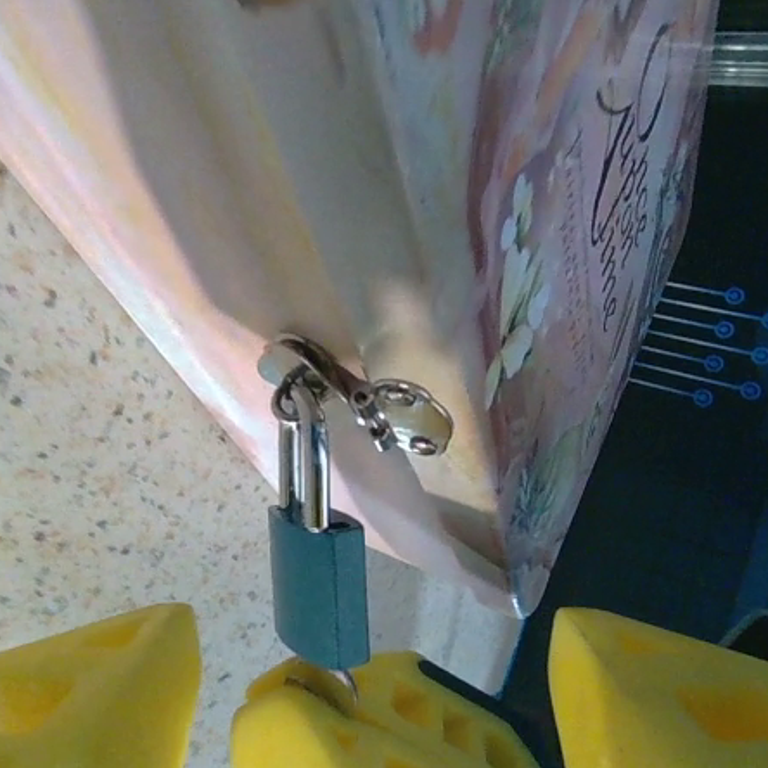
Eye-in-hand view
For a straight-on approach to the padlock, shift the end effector 0.9 centimeters to the left and 0.1 centimeters up.
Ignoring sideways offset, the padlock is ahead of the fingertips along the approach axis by 1.9 centimeters.
